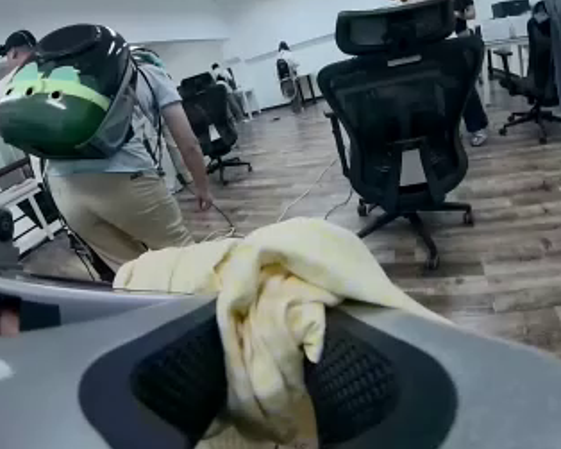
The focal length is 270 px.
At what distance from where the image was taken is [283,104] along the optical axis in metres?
5.829

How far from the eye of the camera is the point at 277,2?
177.67 inches

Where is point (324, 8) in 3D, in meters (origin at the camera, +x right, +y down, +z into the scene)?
(0.958, -4.407, 4.387)

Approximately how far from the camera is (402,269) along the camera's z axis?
3.968ft

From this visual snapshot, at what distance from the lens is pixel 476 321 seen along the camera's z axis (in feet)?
2.900

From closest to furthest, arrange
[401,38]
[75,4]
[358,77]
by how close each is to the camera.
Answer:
[401,38]
[358,77]
[75,4]

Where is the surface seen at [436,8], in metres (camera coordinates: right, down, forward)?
(0.392, -0.500, 0.463)

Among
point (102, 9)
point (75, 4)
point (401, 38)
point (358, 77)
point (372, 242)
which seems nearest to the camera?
point (401, 38)

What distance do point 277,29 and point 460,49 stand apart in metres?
5.770

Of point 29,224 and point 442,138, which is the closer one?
point 442,138

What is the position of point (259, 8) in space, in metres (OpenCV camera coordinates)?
(-0.443, -4.673, 4.656)

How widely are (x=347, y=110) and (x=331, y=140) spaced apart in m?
2.396

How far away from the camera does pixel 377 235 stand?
4.778 feet

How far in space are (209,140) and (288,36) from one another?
13.603 feet

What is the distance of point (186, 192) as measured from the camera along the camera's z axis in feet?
9.185

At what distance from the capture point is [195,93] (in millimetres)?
2243

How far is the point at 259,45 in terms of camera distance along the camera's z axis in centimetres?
520.1

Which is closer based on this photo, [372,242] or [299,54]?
[372,242]

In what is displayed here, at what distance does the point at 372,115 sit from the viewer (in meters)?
0.824

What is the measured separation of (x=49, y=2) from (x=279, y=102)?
15.919 feet

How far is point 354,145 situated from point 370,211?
0.765m

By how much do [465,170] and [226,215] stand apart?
66.32 inches

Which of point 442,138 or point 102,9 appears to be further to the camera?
point 102,9
